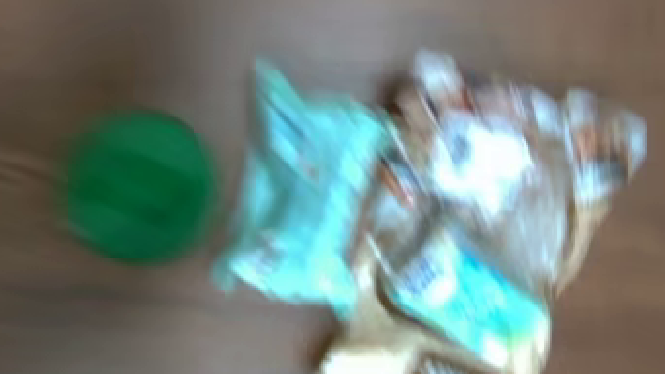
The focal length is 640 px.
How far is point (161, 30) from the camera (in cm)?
33.3
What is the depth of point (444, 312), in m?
0.34
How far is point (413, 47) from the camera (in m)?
0.36
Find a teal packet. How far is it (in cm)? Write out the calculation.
Location: (325, 136)
Edges: (278, 298), (326, 96)
Size in pixels = √((326 − 278)² + (298 − 96)²) = 208 px
Physical size ≈ 11.3 cm
Depth = focal length × physical size ÷ size in pixels = 640 × 11.3 ÷ 208 = 34.8 cm
